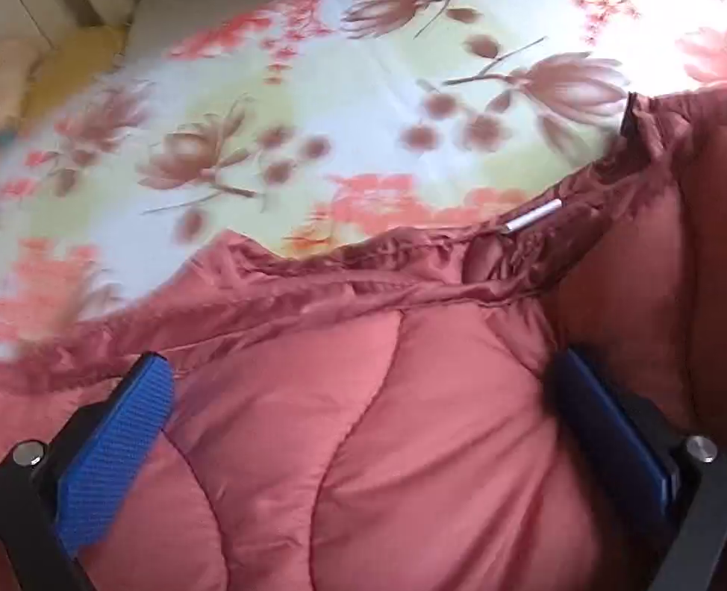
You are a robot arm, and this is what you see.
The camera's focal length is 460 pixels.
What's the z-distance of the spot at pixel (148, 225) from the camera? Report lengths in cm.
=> 19.2 centimetres
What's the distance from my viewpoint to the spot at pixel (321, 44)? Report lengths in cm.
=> 22.0 centimetres
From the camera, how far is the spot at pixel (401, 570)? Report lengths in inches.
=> 3.6 inches
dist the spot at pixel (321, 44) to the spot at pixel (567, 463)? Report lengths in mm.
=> 225 millimetres
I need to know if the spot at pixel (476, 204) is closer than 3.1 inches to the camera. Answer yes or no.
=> no
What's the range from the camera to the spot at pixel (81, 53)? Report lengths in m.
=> 0.637 metres
